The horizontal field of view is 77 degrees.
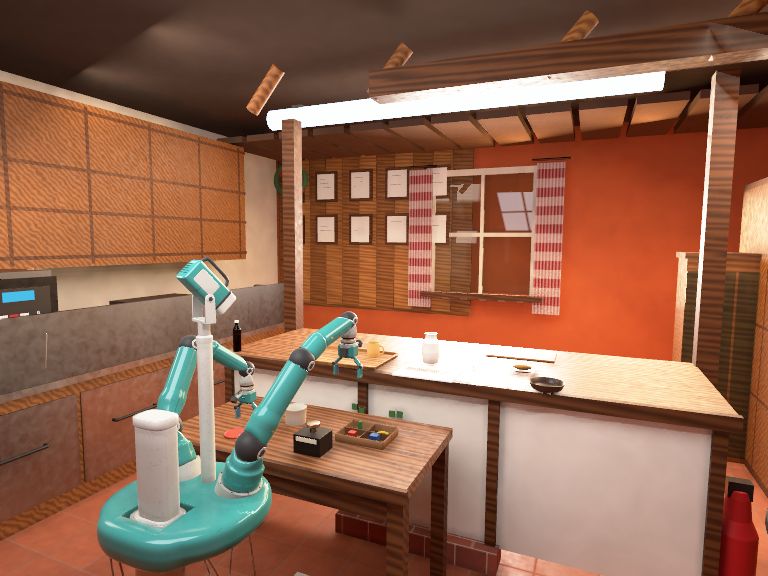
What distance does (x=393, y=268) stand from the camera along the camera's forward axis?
21.983ft

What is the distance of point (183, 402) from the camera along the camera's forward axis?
1851 millimetres

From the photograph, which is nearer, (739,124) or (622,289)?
(739,124)

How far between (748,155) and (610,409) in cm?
430.3

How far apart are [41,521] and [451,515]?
2644 mm

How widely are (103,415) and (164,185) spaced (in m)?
2.335

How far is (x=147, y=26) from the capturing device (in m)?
3.099

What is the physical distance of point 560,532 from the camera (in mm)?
2564

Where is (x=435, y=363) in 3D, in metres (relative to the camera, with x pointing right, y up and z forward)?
(0.330, -0.483, 3.066)

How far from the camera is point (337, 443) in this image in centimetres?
231.6

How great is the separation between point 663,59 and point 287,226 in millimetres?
2894

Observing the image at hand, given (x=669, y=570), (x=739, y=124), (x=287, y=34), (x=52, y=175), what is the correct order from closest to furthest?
1. (x=669, y=570)
2. (x=287, y=34)
3. (x=52, y=175)
4. (x=739, y=124)

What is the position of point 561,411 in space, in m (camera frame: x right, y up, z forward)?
(0.930, -0.647, 2.509)

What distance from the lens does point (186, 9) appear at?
2868 mm

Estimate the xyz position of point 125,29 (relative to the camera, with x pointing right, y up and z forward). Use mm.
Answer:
(-1698, 1698, 3145)

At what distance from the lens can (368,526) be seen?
2.918 metres

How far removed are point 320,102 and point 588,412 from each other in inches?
149.63

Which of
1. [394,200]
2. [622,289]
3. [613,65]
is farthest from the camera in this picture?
[394,200]

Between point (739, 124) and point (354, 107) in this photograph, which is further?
point (739, 124)

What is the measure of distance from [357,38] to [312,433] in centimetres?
259.7

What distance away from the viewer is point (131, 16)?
2962 millimetres

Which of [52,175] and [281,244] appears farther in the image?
[281,244]

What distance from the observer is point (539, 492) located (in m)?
2.590
